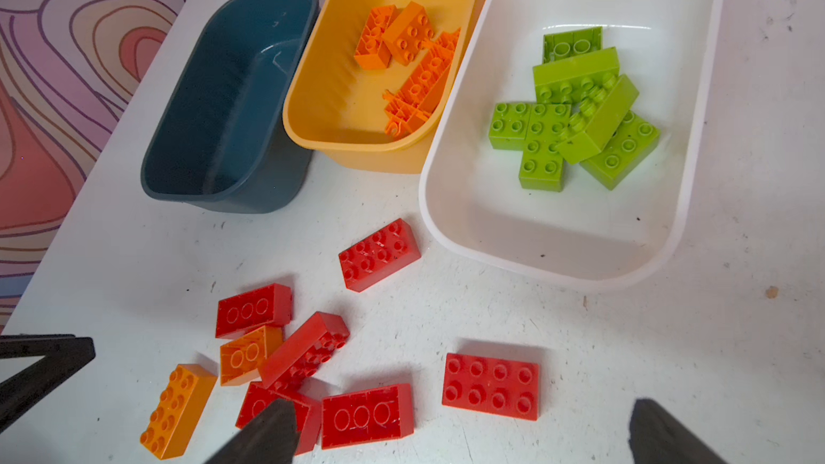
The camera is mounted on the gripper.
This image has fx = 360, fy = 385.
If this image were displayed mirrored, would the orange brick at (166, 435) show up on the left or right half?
right
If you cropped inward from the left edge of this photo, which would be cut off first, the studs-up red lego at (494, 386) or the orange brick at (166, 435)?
the orange brick
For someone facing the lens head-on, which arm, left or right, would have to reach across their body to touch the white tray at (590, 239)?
right
